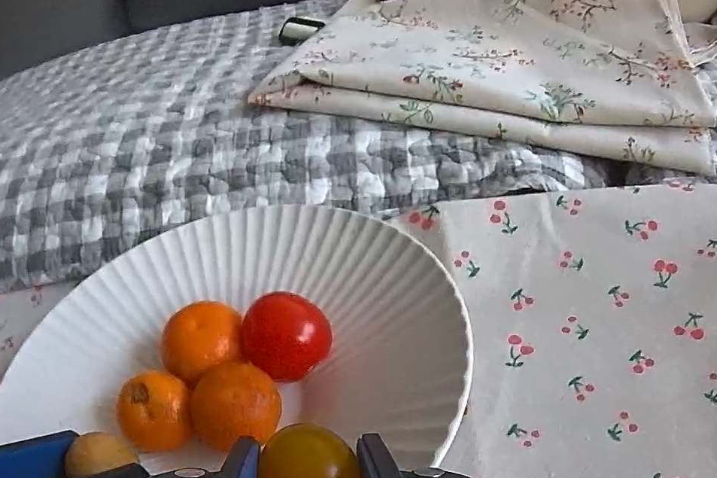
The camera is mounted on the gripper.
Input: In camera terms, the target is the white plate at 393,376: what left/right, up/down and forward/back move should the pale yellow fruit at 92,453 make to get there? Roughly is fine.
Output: 0.11 metres to the right; 0.03 metres up; 0.03 metres forward
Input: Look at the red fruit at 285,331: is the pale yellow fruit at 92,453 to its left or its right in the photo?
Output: Left
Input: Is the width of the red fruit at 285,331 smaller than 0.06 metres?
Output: Yes
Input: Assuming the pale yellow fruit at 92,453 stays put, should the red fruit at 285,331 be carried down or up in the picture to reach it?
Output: Down
